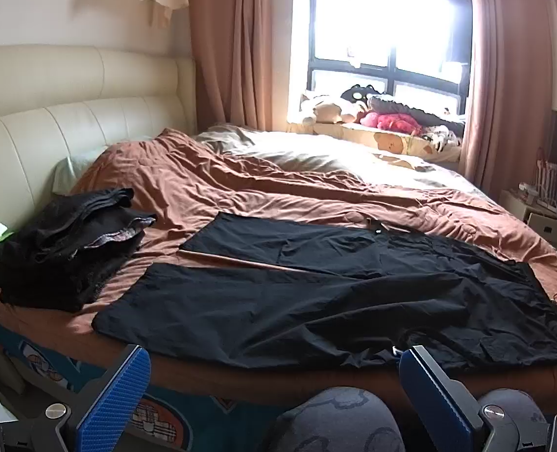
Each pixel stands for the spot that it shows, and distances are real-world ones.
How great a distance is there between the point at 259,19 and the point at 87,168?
1321mm

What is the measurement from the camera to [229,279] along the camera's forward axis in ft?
1.782

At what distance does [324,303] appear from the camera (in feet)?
1.546

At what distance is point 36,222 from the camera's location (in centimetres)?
38.4

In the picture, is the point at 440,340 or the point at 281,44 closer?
the point at 440,340

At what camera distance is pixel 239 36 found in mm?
1496

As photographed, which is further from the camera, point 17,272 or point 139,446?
point 139,446

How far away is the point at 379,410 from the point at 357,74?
262.2 centimetres

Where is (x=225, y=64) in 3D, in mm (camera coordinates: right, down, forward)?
(-310, -980, 1611)

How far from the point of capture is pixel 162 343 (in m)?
0.362

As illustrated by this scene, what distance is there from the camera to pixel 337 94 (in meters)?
2.393

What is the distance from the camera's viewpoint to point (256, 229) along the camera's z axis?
77.7 cm

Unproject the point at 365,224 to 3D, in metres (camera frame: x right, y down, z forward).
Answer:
(0.243, -0.008, 0.823)

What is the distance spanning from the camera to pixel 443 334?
402mm

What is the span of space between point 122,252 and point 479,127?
6.568 ft

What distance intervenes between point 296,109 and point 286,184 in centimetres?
112.2

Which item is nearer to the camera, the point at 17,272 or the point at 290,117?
the point at 17,272

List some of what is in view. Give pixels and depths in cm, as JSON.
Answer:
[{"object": "bed", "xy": [489, 223], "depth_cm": 84.0}, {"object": "headboard", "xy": [73, 114], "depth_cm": 89.0}]
